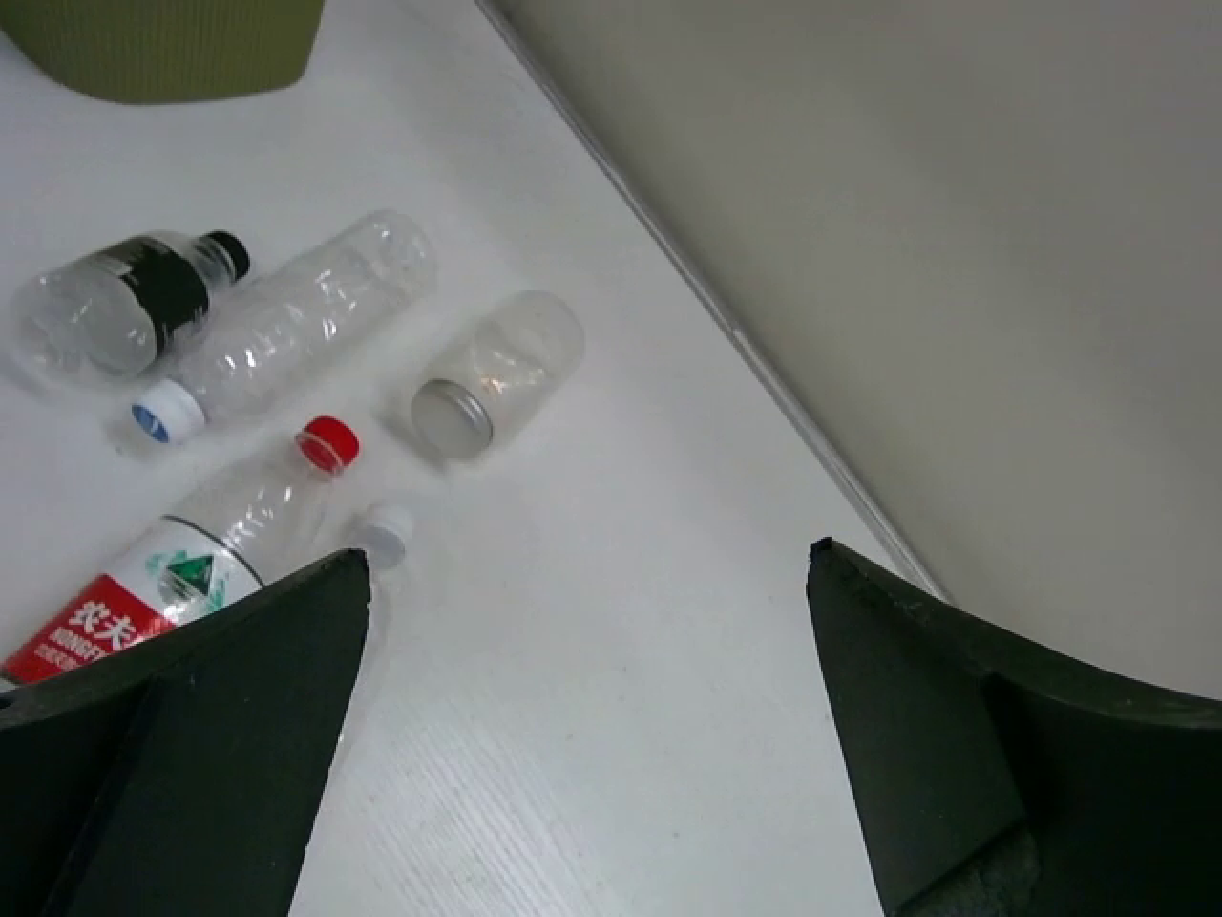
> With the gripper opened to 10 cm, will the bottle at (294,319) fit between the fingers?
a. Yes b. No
a. Yes
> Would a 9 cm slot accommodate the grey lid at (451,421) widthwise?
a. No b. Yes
b. Yes
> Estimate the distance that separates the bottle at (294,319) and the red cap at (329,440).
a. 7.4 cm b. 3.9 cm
a. 7.4 cm
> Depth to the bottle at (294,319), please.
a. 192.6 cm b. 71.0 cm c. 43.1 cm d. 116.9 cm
c. 43.1 cm
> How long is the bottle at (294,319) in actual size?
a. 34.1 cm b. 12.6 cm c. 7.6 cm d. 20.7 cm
d. 20.7 cm
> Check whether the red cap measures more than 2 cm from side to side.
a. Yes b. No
a. Yes
